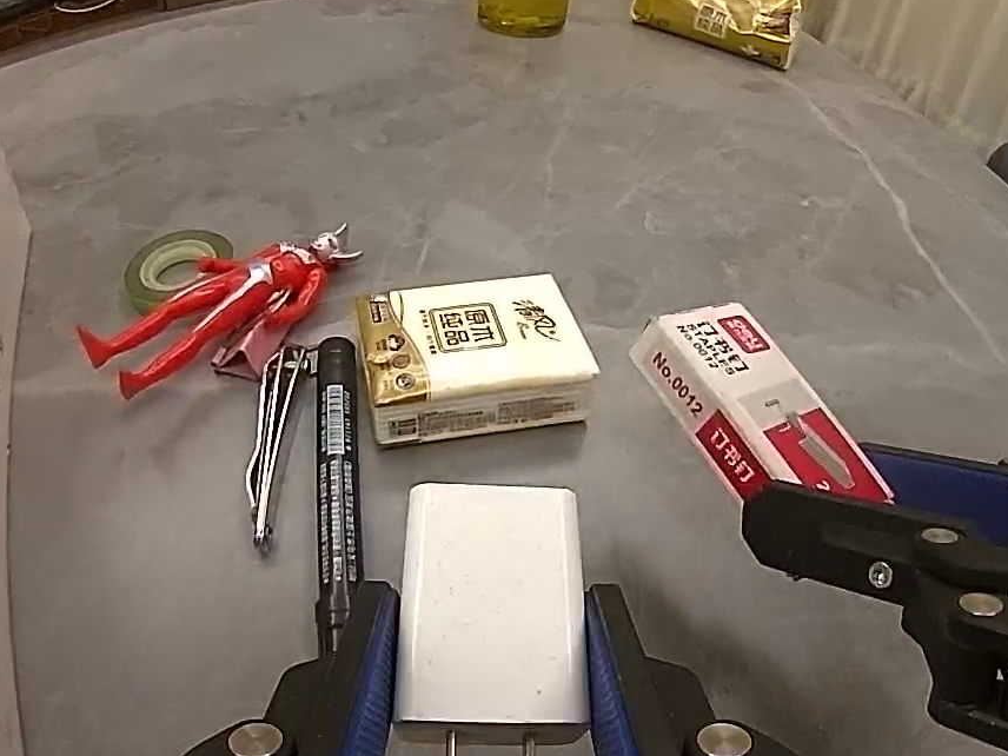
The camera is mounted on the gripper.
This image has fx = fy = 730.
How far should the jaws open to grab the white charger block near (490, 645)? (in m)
0.029 m
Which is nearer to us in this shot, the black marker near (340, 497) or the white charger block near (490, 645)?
the white charger block
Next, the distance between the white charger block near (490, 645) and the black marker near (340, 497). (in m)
0.119 m
